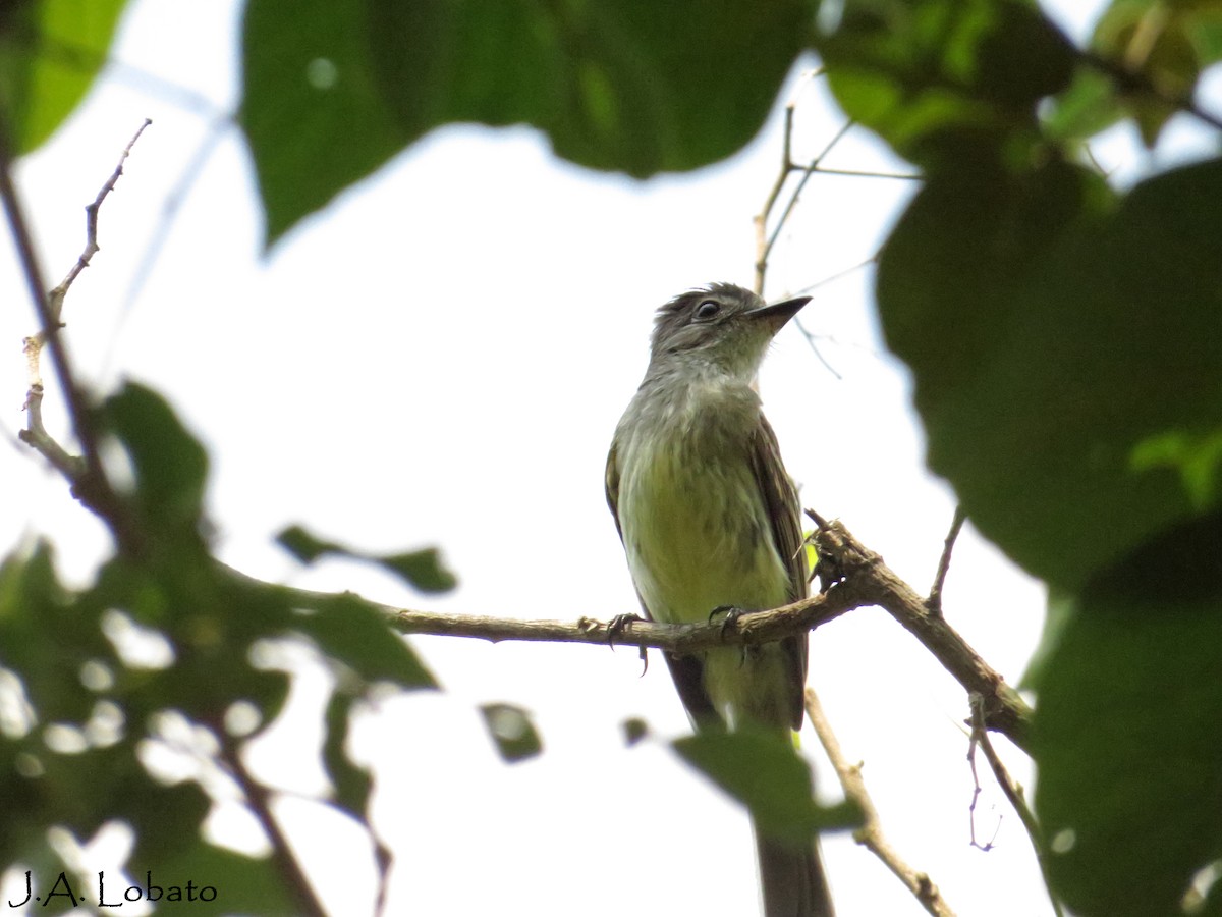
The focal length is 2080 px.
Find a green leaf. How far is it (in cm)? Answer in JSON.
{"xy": [764, 783], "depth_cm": 40.0}
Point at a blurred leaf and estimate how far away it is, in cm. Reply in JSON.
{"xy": [396, 563], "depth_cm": 42.2}
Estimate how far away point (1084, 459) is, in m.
0.430
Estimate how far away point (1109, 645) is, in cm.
42.8
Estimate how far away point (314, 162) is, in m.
0.451
